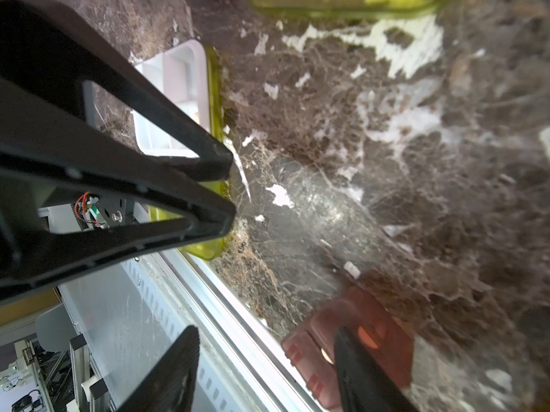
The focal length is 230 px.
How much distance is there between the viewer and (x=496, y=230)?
8.8cm

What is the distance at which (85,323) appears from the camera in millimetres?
501

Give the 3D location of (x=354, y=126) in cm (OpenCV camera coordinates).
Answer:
(3.6, -3.4, 10.9)

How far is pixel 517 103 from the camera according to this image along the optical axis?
0.08 metres

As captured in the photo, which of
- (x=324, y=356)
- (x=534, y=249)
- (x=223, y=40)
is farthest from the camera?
(x=223, y=40)

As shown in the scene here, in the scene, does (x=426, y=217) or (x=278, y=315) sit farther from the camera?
(x=278, y=315)

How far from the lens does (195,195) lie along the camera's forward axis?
0.236 ft

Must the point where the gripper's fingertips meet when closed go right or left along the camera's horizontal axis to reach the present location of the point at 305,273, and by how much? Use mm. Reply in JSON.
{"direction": "right", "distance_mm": 22}

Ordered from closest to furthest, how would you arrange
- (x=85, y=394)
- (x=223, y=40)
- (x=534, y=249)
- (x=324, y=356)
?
(x=534, y=249) < (x=324, y=356) < (x=223, y=40) < (x=85, y=394)

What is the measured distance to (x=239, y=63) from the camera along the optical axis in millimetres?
139

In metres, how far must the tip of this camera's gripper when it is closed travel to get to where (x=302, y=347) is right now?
0.04

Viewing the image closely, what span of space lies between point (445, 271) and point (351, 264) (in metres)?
0.04

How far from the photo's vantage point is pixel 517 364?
91 millimetres

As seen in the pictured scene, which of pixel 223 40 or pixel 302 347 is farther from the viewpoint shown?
pixel 223 40

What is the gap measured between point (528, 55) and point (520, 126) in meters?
0.02

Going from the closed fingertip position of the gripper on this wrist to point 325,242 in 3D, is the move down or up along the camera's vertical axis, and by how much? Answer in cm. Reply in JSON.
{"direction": "up", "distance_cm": 3.2}

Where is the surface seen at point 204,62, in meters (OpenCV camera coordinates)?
(-0.044, -0.082, 0.139)

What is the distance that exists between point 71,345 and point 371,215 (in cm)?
73.2

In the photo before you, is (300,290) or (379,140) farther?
(300,290)

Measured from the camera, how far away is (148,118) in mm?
91

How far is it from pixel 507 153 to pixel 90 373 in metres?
0.86

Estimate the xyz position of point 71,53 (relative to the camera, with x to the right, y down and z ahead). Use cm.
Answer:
(-6.7, -4.7, 7.3)

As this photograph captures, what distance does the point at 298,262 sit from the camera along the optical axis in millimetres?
141

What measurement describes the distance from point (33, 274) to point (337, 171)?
120mm

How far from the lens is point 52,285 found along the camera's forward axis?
0.07 m

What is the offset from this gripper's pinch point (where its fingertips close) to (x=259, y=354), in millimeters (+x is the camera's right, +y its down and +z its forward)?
(-8, 56, 82)

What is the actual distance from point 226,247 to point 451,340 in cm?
13.8
